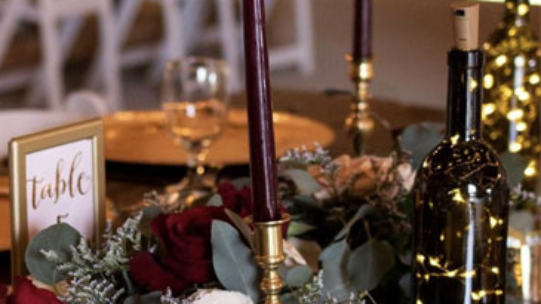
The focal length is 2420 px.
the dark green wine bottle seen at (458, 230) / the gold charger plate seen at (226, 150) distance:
0.92 m
